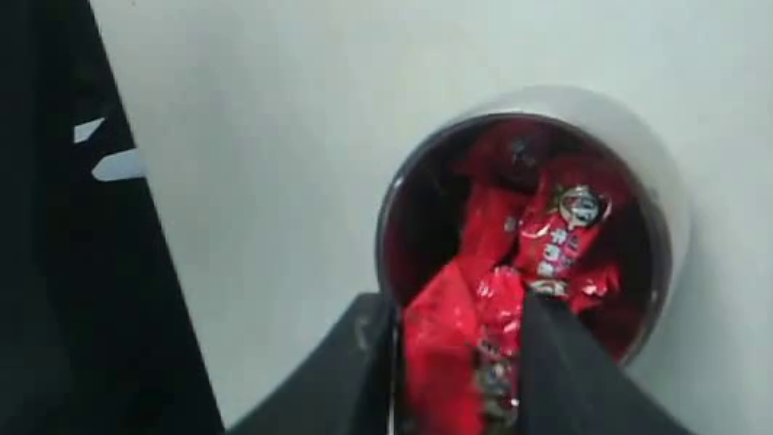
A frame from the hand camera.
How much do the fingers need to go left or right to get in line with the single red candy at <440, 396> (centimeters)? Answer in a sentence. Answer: The side-to-side move that centers the gripper on the single red candy at <440, 396> is 0.3 cm left.
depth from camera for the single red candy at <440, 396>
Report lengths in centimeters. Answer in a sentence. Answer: The single red candy at <440, 396> is at a depth of 10.8 cm.
